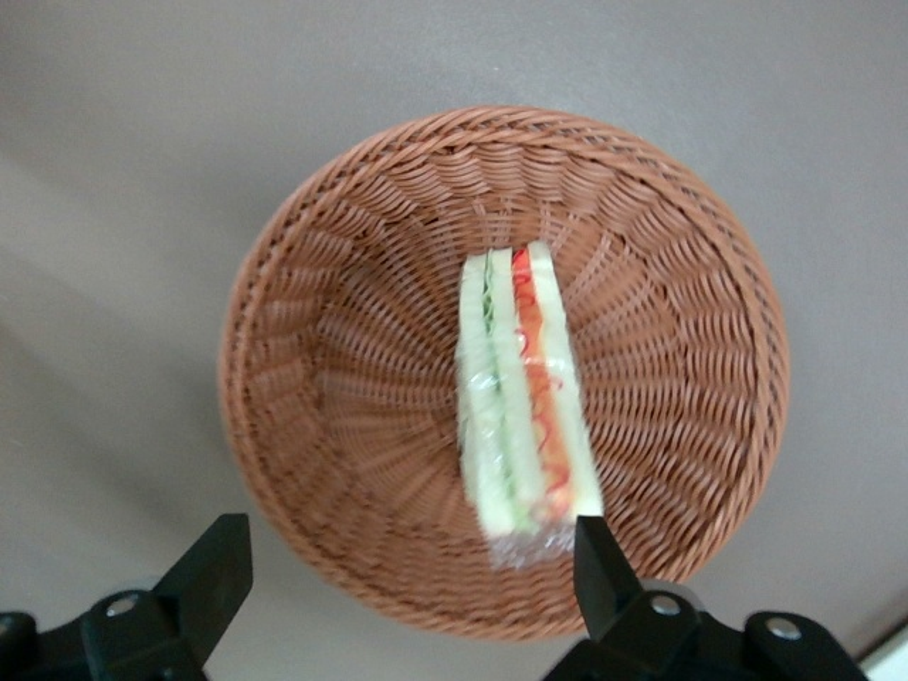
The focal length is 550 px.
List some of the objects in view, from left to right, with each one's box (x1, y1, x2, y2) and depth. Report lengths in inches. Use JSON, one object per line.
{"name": "brown wicker basket", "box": [220, 106, 787, 640], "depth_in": 13.1}
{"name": "wrapped sandwich", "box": [457, 241, 603, 566], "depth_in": 8.7}

